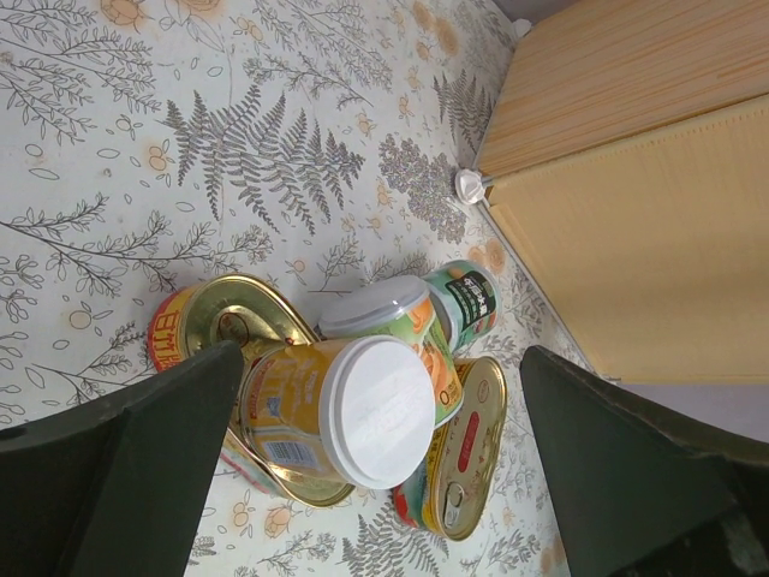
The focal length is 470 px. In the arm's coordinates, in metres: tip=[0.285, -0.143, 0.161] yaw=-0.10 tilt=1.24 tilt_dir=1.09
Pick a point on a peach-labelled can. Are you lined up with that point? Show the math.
Peach-labelled can: pixel (334, 409)
Where the gripper would land if lowered vertically: (173, 366)
Gap right in the image ≈ 0.017 m
Gap up in the image ≈ -0.018 m
Image right, in the arm's axes = (cos(yaw), sin(yaw)) = (cos(-0.10), sin(-0.10)) = (0.995, -0.100)
Image up, in the arm's axes = (-sin(yaw), cos(yaw)) = (0.100, 0.995)
Move = gap right × image right + gap up × image up = 0.017 × (0.995, -0.100) + (-0.018) × (0.100, 0.995) = (0.015, -0.020) m
New position = tip + move = (0.285, -0.143) + (0.015, -0.020) = (0.300, -0.163) m
Length of the move = √(0.015² + (-0.020)²) = 0.025 m
Lined up (within 0.02 m)? 0.025 ≥ 0.02, so no
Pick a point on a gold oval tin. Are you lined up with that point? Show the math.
Gold oval tin: pixel (441, 499)
Where the gripper would land if lowered vertically: (173, 366)
Gap right in the image ≈ 0.184 m
Gap up in the image ≈ -0.089 m
Image right, in the arm's axes = (cos(yaw), sin(yaw)) = (cos(-0.10), sin(-0.10)) = (0.995, -0.100)
Image up, in the arm's axes = (-sin(yaw), cos(yaw)) = (0.100, 0.995)
Move = gap right × image right + gap up × image up = 0.184 × (0.995, -0.100) + (-0.089) × (0.100, 0.995) = (0.174, -0.107) m
New position = tip + move = (0.285, -0.143) + (0.174, -0.107) = (0.459, -0.250) m
Length of the move = √(0.174² + (-0.107)²) = 0.204 m
Lined up (within 0.02 m)? 0.204 ≥ 0.02, so no
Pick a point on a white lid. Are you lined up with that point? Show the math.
White lid: pixel (377, 399)
Where the gripper would land if lowered vertically: (173, 366)
Gap right in the image ≈ 0.039 m
Gap up in the image ≈ -0.015 m
Image right, in the arm's axes = (cos(yaw), sin(yaw)) = (cos(-0.10), sin(-0.10)) = (0.995, -0.100)
Image up, in the arm's axes = (-sin(yaw), cos(yaw)) = (0.100, 0.995)
Move = gap right × image right + gap up × image up = 0.039 × (0.995, -0.100) + (-0.015) × (0.100, 0.995) = (0.037, -0.019) m
New position = tip + move = (0.285, -0.143) + (0.037, -0.019) = (0.322, -0.162) m
Length of the move = √(0.037² + (-0.019)²) = 0.042 m
Lined up (within 0.02 m)? 0.042 ≥ 0.02, so no
